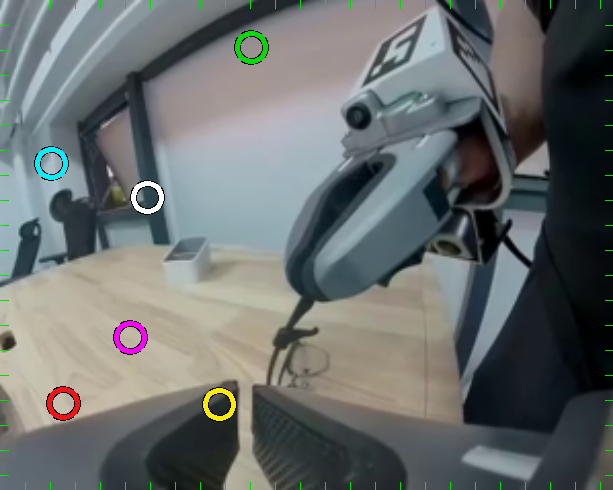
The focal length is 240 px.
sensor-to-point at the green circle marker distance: 97.5 cm
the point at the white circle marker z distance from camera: 131.2 cm
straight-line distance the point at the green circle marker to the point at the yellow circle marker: 136.9 cm
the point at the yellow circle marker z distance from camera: 8.1 cm
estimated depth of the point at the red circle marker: 15.5 cm
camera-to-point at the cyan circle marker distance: 126.9 cm
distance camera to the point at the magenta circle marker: 29.9 cm
